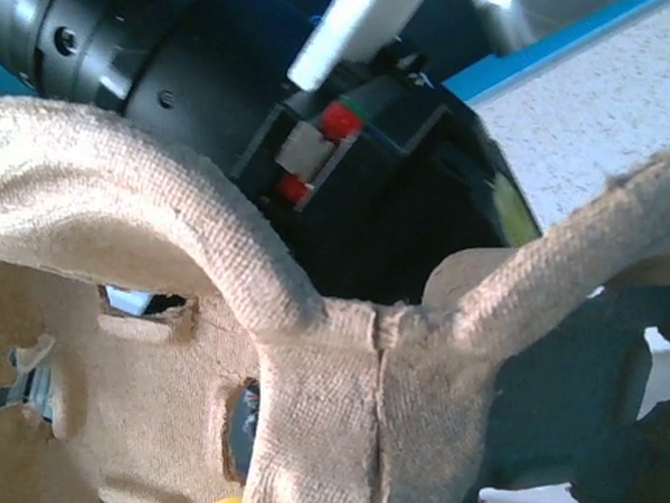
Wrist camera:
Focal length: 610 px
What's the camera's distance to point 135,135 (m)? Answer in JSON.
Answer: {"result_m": 0.063}
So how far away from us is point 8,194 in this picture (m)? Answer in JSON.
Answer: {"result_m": 0.068}
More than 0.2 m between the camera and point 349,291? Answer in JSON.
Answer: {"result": false}
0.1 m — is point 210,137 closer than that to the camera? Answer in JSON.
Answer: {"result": false}
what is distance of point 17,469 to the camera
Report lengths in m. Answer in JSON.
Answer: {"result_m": 0.117}
